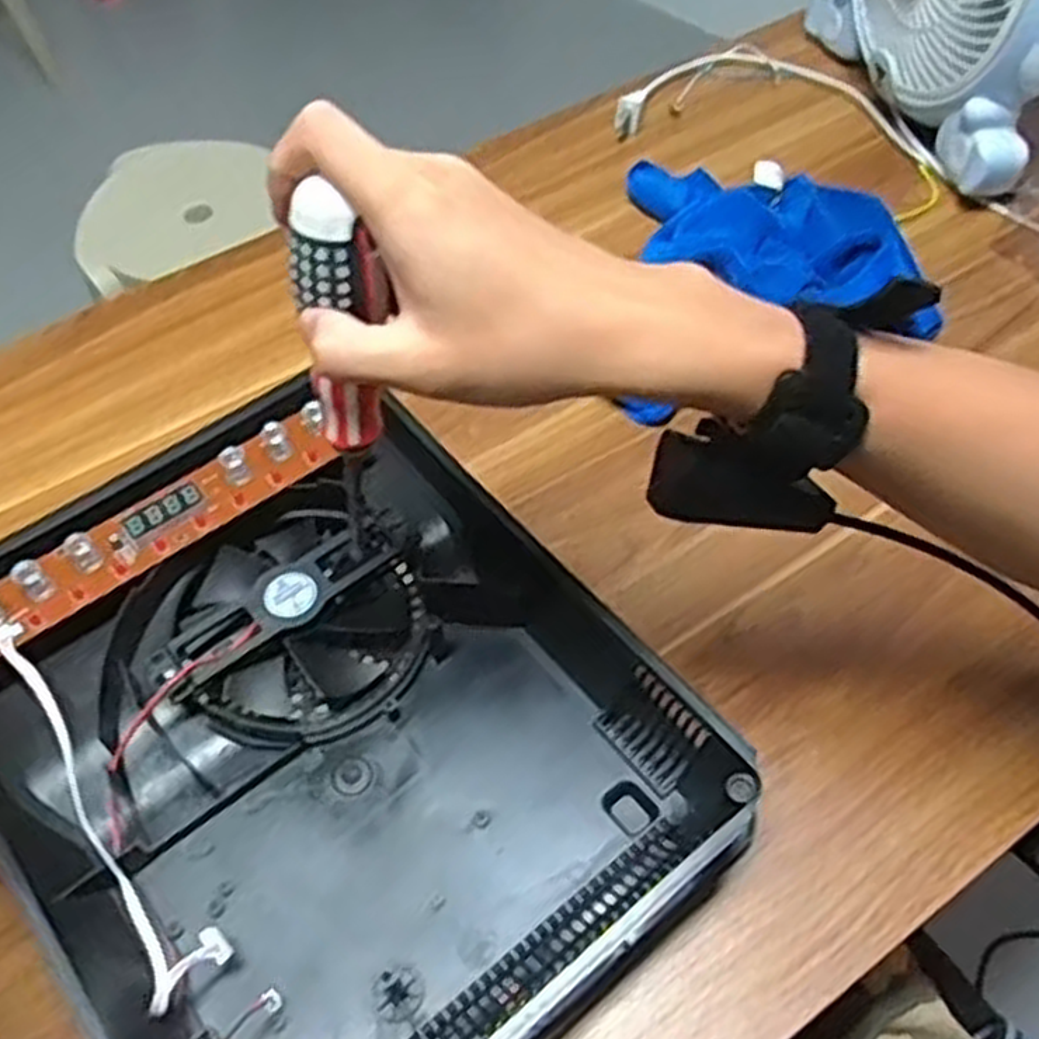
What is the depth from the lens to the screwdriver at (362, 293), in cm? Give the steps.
Edge pixels: (291, 200), (369, 543)
Physical size parallel to the image plane ≈ 13.7 cm
Apparent size = sqrt((369 - 291)^2 + (543 - 200)^2) = 352 px
Focal length ≈ 1030 px
Depth = focal length * physical size / apparent size = 1030 * 13.7 / 352 = 40.1 cm
